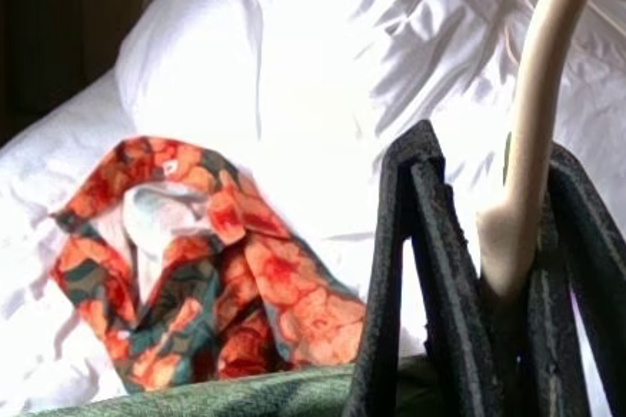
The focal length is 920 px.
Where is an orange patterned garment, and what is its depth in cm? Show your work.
Location: (245, 312)
Edges: (112, 362), (276, 215)
Apparent span = sqrt((276 - 112)^2 + (362 - 215)^2) = 220 px
True span: about 22.8 cm
Distance = focal length * true span / apparent span = 920 * 22.8 / 220 = 95.3 cm
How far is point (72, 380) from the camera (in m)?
0.929
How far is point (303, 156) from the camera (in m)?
1.020
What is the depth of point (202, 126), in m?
1.140
